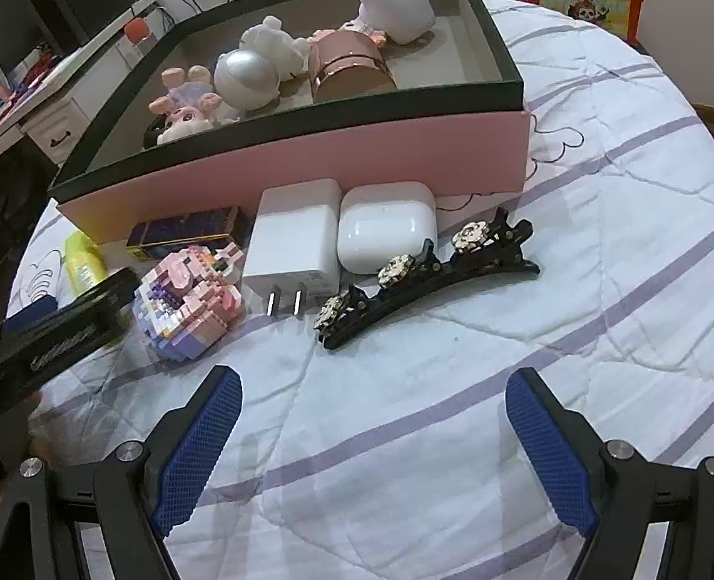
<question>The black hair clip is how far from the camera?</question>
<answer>Estimated at 5.5 inches.</answer>
